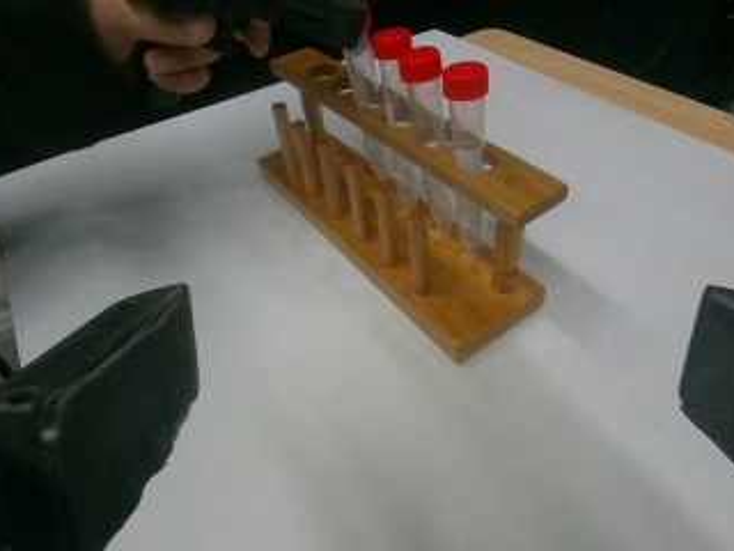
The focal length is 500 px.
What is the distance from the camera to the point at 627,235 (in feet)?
1.069

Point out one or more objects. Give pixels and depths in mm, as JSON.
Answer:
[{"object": "rack", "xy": [453, 306], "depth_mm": 278}]

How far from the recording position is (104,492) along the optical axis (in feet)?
0.209

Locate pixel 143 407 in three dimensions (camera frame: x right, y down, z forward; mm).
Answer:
(-31, 19, 71)

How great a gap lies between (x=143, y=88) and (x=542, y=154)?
0.969 feet

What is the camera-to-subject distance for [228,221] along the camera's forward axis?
1.242ft

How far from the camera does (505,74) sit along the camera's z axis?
0.505 m

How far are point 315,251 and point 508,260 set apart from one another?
0.138m

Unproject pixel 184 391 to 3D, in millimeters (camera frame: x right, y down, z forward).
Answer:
(-30, 19, 83)

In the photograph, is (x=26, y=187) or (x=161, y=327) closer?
(x=161, y=327)

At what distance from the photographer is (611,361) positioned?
0.260 meters

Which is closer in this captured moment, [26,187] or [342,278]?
[342,278]

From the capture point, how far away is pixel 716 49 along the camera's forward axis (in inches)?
54.51

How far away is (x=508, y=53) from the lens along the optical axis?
58.7 cm

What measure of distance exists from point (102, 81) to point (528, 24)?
1.493 metres

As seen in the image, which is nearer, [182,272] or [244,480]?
[244,480]

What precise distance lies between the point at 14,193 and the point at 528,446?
44.7 cm

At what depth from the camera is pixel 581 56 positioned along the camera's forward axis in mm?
1442
